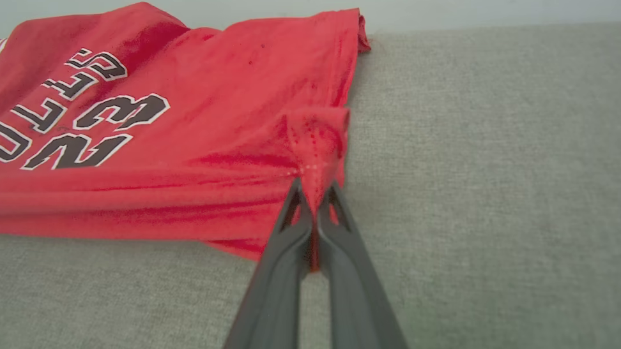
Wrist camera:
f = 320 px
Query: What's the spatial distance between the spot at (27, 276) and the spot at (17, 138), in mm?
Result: 133 millimetres.
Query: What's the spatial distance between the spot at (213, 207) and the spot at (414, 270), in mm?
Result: 100 millimetres.
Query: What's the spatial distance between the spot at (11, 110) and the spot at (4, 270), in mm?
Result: 166 millimetres.
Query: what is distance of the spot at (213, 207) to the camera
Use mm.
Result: 153 millimetres.
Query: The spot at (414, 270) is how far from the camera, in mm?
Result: 144 millimetres.
